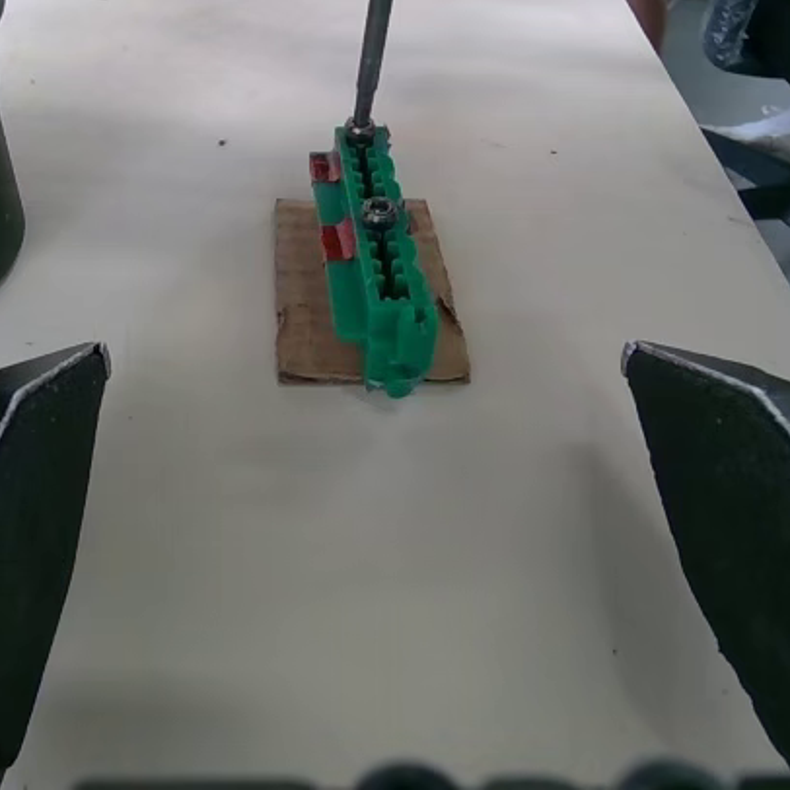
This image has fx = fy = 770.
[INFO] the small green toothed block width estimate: 1.4 cm
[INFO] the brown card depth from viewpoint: 11.2 cm
